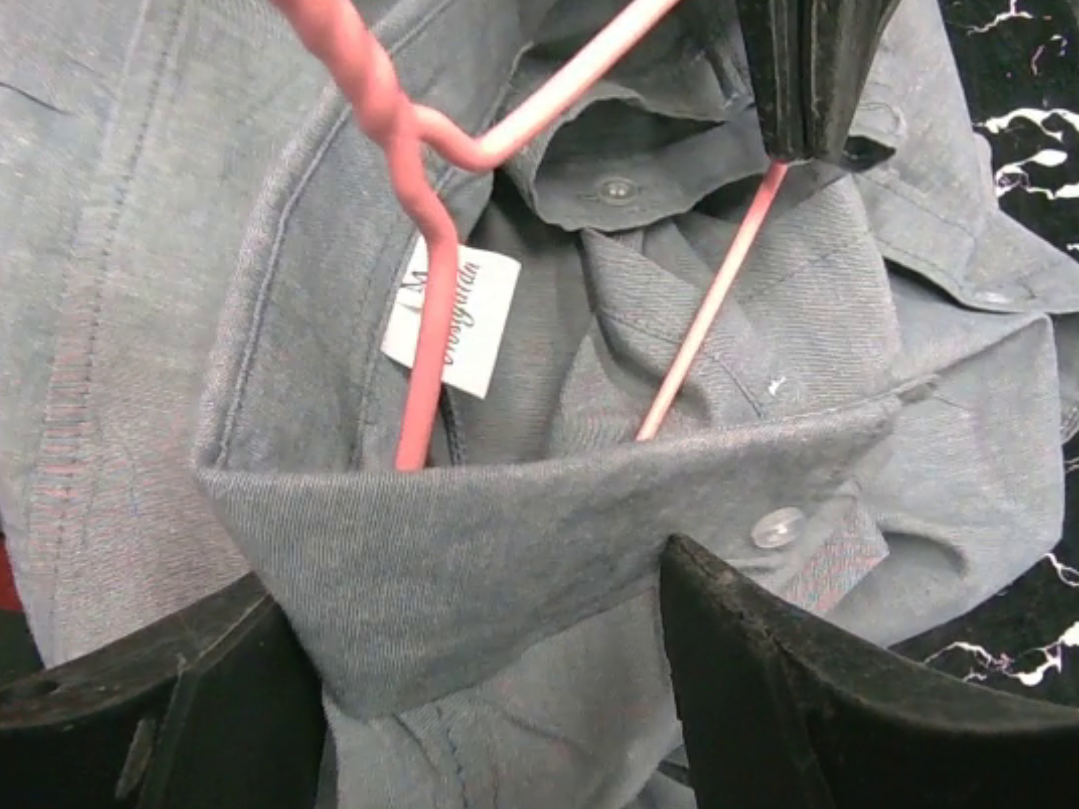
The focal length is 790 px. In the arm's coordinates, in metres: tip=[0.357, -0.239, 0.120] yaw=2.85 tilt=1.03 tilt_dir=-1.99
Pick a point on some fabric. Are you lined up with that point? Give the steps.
Fabric: at (196, 252)
Spot straight below the gripper: (505, 554)
Gap right in the image ≈ -0.064 m
Gap up in the image ≈ 0.064 m
Image right, in the arm's axes = (cos(yaw), sin(yaw)) = (cos(2.85), sin(2.85)) = (-0.958, 0.287)
Image up, in the arm's axes = (-sin(yaw), cos(yaw)) = (-0.287, -0.958)
Move = gap right × image right + gap up × image up = -0.064 × (-0.958, 0.287) + 0.064 × (-0.287, -0.958) = (0.043, -0.080) m
New position = tip + move = (0.357, -0.239) + (0.043, -0.080) = (0.400, -0.319) m
Length of the move = √(0.043² + (-0.080)²) = 0.091 m
Lined up (within 0.02 m)? 0.091 ≥ 0.02, so no
